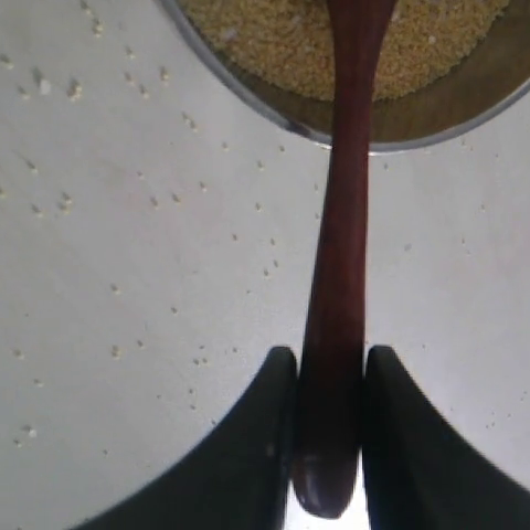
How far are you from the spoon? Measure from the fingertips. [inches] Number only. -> 0.7
